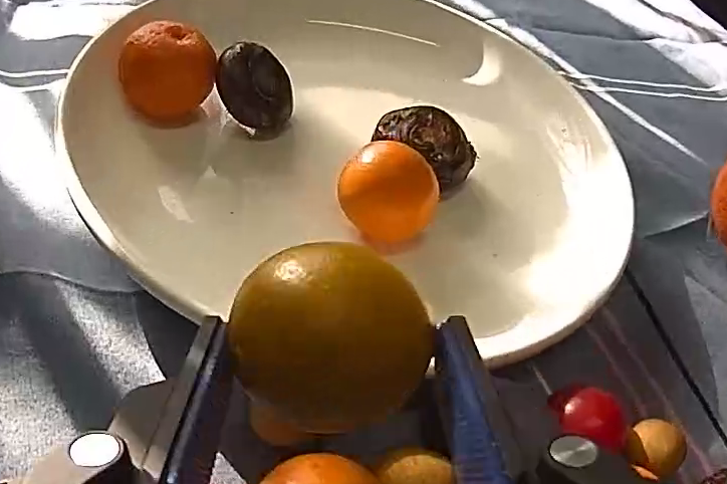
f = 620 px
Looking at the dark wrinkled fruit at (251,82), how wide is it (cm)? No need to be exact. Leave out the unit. 3
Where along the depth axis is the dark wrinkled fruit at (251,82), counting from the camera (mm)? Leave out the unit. 271
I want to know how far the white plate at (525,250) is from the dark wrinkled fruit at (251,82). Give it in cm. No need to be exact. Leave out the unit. 14
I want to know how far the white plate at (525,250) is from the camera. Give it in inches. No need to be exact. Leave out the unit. 10
